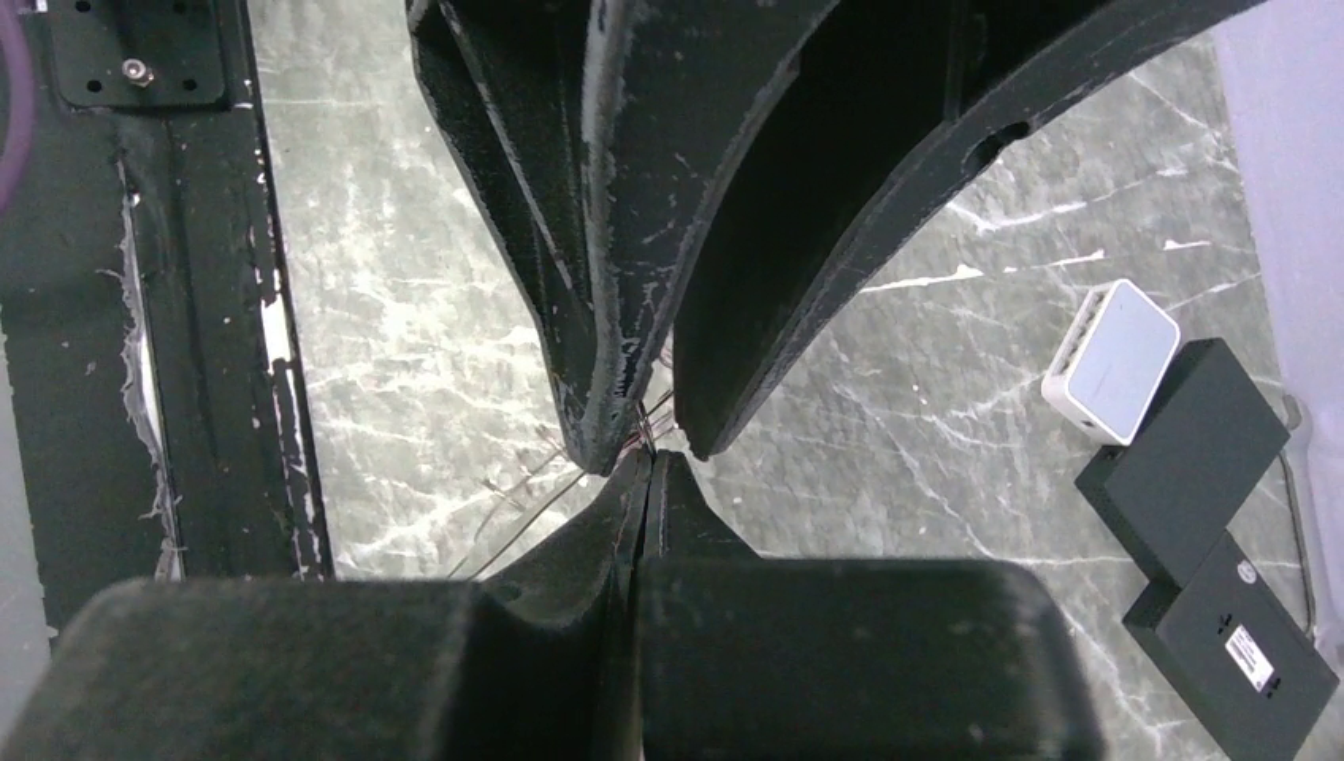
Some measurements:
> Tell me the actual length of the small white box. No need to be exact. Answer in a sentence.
Measured along its longest side, the small white box is about 109 mm.
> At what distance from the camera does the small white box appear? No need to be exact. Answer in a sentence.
The distance between the lens and the small white box is 479 mm.
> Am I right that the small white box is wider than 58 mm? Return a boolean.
True
